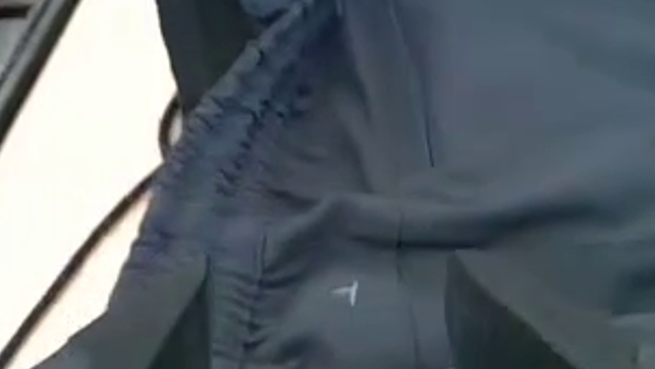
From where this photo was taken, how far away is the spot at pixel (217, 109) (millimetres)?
290 millimetres
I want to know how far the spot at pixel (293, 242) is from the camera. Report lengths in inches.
10.7 inches
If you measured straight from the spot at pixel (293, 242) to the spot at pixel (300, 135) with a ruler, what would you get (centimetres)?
5.5 centimetres
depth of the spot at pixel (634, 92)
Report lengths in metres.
0.301 metres
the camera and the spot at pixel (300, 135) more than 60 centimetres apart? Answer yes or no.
no
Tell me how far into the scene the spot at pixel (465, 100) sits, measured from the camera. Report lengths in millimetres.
307 millimetres
